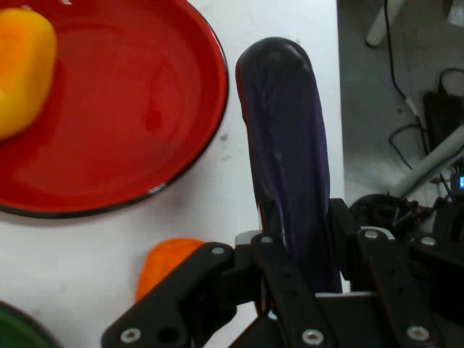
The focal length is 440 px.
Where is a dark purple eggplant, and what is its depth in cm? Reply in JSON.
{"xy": [289, 152], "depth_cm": 18.2}
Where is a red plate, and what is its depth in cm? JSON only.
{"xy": [117, 109], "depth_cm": 36.0}
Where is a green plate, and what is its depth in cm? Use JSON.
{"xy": [18, 328], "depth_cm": 24.9}
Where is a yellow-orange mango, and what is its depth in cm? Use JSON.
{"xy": [21, 65], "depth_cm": 31.3}
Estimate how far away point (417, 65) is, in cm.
114.7
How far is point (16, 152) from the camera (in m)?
0.33
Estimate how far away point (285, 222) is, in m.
0.18
